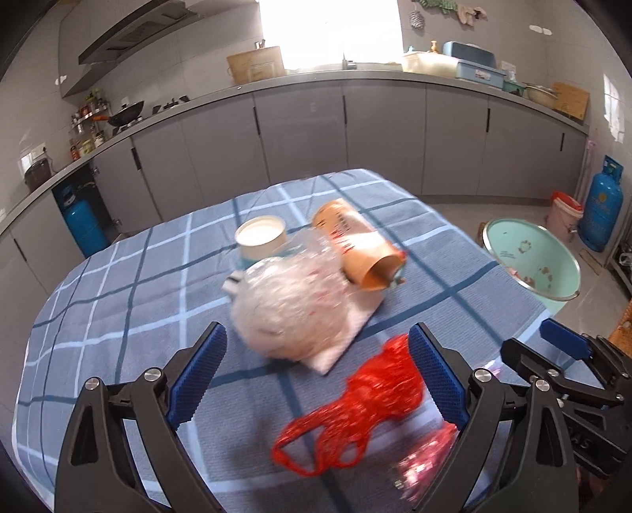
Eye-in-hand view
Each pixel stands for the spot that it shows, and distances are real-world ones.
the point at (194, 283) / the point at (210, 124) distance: 42.6 inches
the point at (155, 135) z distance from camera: 40.0 inches
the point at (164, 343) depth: 9.4 inches
